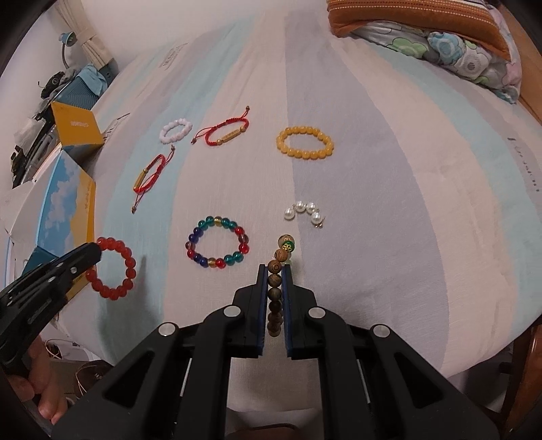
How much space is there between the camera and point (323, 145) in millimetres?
248

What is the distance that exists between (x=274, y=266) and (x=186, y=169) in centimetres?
21.5

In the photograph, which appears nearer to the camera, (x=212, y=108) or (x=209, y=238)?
(x=209, y=238)

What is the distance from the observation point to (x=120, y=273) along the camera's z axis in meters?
0.214

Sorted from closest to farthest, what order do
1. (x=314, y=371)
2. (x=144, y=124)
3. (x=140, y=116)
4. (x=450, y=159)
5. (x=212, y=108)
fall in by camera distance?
(x=314, y=371), (x=450, y=159), (x=212, y=108), (x=144, y=124), (x=140, y=116)

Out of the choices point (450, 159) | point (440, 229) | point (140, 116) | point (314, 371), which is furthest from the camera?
point (140, 116)

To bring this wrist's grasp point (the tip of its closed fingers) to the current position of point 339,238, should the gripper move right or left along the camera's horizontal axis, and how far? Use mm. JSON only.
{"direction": "right", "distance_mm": 59}

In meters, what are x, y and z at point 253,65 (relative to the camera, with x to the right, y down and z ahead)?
(-0.062, -0.407, 0.433)

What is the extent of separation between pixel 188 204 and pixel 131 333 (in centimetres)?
18.1

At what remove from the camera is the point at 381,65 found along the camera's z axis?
37.3 centimetres

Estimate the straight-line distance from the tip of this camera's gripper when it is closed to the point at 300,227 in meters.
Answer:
0.085

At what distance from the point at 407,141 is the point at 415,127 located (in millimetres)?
50

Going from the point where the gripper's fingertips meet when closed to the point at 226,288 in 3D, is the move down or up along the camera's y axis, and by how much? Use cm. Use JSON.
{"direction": "down", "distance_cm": 2.9}

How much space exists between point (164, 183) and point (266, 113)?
18.8 cm

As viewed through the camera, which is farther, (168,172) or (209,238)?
(168,172)

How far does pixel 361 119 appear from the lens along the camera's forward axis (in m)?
0.264

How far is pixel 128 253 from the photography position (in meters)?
0.177

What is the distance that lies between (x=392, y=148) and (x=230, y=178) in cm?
21.3

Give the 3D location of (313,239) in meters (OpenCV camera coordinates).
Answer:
(0.035, 0.018, 0.198)

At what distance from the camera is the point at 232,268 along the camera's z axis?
197mm

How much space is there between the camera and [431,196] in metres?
0.195

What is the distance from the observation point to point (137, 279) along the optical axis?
0.207 m

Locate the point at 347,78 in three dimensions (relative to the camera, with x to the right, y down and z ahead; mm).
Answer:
(145, -293, 338)

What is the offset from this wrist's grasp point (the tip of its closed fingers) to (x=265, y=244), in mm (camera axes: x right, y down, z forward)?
(-12, -14, 74)

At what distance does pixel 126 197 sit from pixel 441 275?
429 millimetres

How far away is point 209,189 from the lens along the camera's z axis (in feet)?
0.797
